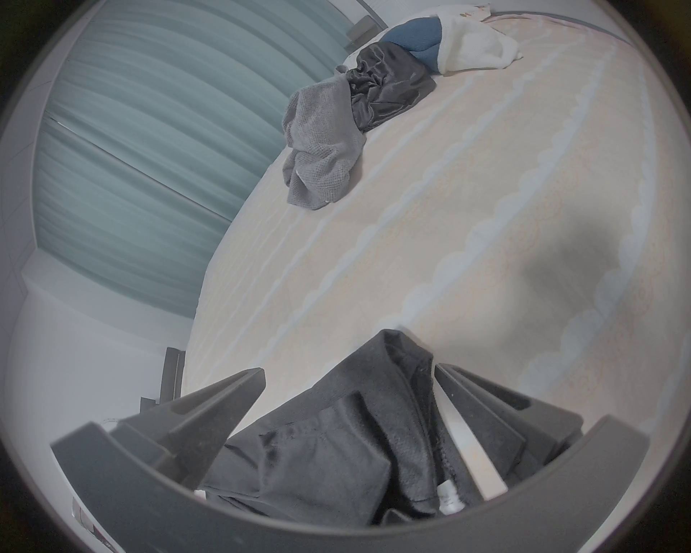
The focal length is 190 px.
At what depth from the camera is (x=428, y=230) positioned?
127 millimetres

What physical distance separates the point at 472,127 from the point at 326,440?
288 mm

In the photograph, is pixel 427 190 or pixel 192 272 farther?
pixel 192 272

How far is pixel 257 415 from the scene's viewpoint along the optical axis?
181 millimetres

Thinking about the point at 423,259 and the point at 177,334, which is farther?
the point at 177,334

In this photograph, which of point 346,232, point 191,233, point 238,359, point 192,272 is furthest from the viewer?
point 192,272

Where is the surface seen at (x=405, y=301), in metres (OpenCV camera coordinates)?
(0.040, 0.016, 0.121)

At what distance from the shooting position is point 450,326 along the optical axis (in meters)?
0.096

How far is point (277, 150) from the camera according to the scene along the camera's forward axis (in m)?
1.107

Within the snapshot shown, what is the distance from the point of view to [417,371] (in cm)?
9.3

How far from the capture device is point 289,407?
14.0cm

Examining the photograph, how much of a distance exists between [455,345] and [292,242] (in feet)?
0.809

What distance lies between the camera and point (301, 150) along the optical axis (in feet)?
0.697

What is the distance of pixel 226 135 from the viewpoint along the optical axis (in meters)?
0.915

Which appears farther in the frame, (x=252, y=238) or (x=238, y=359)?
(x=252, y=238)

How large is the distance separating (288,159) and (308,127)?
0.137 m

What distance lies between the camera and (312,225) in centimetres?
24.6

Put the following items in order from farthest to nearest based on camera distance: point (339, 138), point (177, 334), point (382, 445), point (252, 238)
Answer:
point (177, 334) > point (252, 238) > point (339, 138) > point (382, 445)

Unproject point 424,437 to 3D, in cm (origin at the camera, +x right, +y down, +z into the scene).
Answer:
(4.2, 8.5, 7.6)

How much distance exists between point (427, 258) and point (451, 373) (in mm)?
74

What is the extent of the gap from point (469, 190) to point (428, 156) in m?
0.067

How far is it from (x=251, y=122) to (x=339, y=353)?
1452mm

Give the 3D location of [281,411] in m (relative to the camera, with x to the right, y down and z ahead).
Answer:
(-0.058, 0.124, 0.144)
